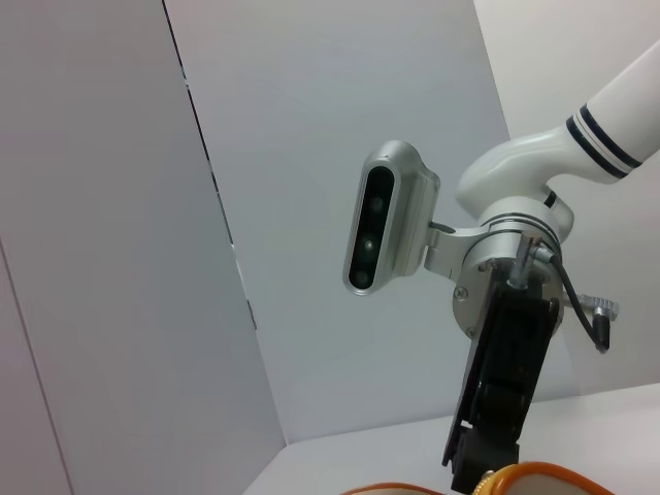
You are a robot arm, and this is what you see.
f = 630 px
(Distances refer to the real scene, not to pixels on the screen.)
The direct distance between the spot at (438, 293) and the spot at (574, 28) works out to 17.1in.
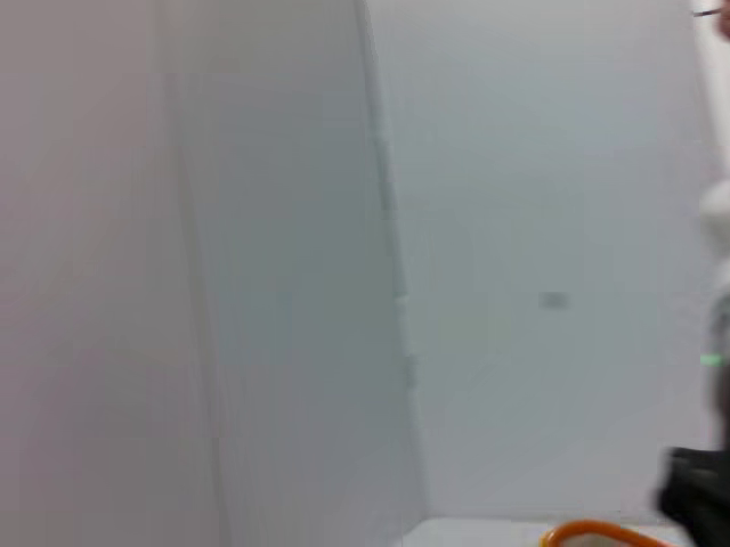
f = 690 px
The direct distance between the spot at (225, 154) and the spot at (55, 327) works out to 10.2in.
